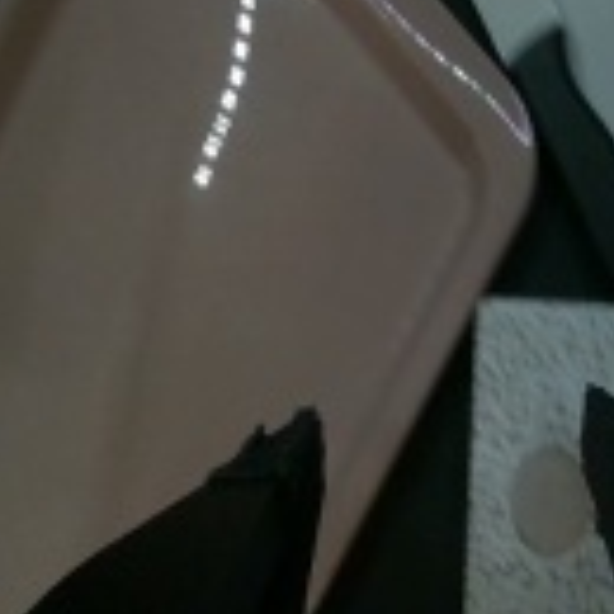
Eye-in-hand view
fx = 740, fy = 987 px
In this photo, of the spot at pixel (606, 25) and the spot at pixel (49, 332), the more distant one is the spot at pixel (49, 332).
The distance from the camera to the spot at pixel (252, 299) is 9in.
Of the pair the spot at pixel (30, 73) and the spot at pixel (507, 238), the one farther out is the spot at pixel (30, 73).
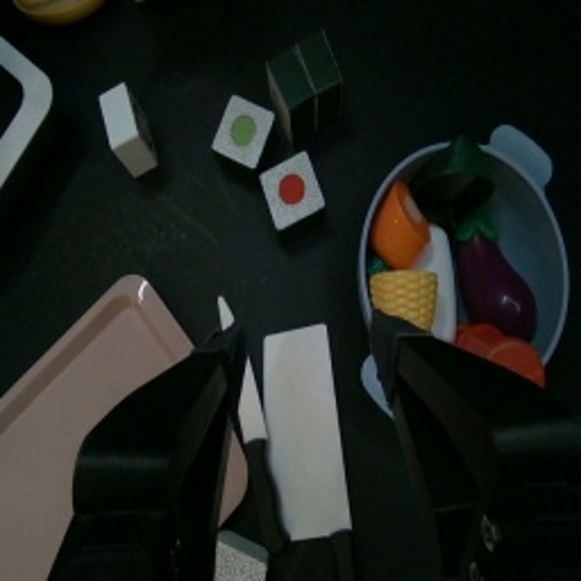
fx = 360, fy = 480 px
The distance from the camera to the spot at pixel (230, 314) is 11in.
Of the pair the spot at pixel (450, 194) and the spot at pixel (264, 78), the one farther out is the spot at pixel (264, 78).
